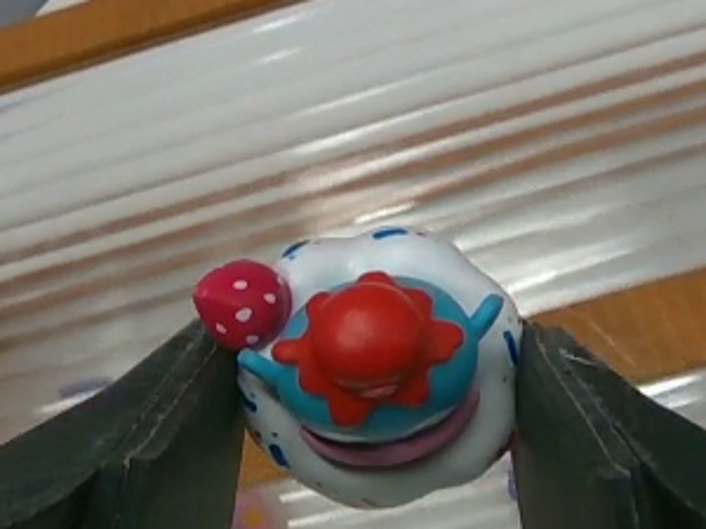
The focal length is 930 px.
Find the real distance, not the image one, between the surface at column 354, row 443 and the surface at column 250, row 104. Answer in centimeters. 14.1 centimeters
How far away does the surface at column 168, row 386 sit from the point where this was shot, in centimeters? 11.1 centimeters
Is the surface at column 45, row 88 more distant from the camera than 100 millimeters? yes
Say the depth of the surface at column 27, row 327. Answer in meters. 0.236 meters
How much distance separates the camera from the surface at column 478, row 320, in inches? 4.9 inches
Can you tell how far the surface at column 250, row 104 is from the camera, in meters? 0.247 meters
